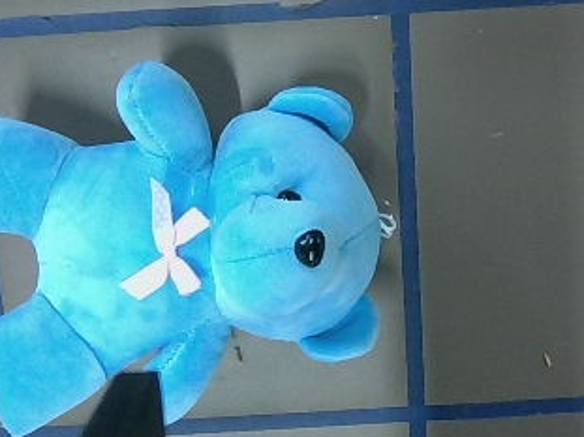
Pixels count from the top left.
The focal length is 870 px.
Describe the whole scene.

A bright blue plush bear with a pale bow on its chest lies on its back on a grey surface. Dark blue lines cross the surface in a grid, and a dark gripper tip pokes in from the bottom edge.

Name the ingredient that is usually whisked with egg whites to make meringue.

Sugar.

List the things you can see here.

A plush toy, a grey surface with blue lines, and a dark gripper tip.

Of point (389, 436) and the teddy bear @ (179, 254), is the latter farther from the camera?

Nope.

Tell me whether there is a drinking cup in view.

No, there isn't.

